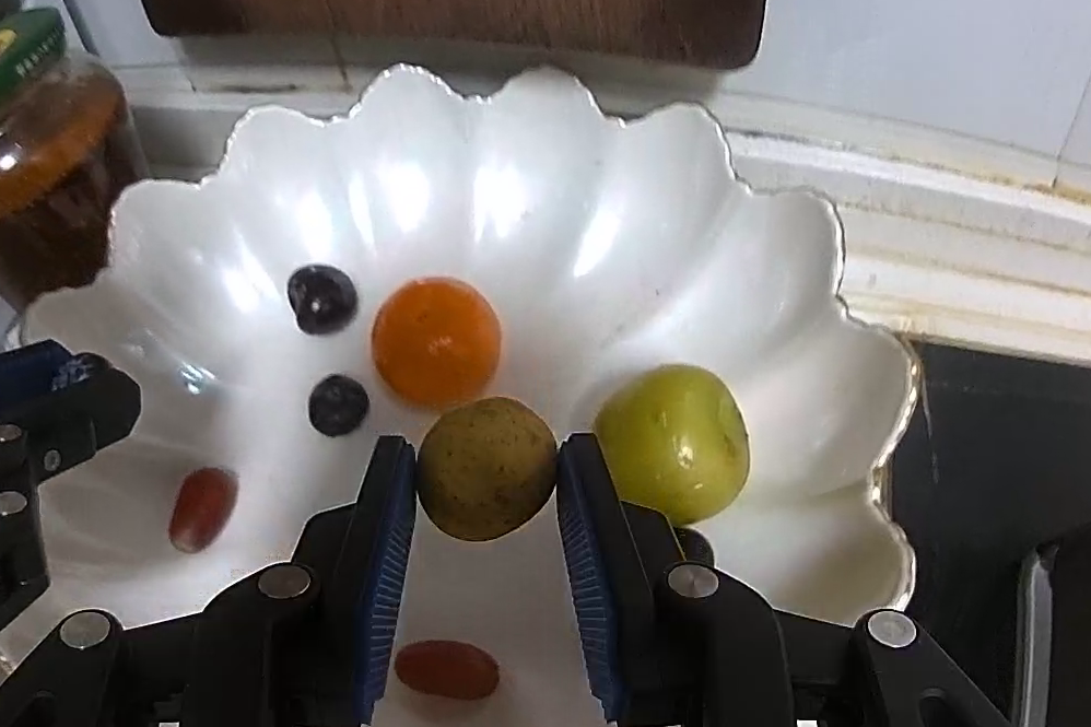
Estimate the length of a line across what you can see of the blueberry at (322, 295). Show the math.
Physical span ≈ 2.7 cm
Edges: (312, 265), (334, 331)
Span in pixels = √((334 − 312)² + (331 − 265)²) = 70 px
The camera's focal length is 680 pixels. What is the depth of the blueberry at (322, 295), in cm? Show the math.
Distance = focal length × physical span ÷ span in pixels = 680 × 2.7 ÷ 70 = 26.2 cm
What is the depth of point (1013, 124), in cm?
21.1
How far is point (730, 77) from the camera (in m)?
0.25
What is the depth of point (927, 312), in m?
0.24
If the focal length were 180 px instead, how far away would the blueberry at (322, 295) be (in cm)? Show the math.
Distance = focal length × physical span ÷ span in pixels = 180 × 2.7 ÷ 70 = 6.9 cm
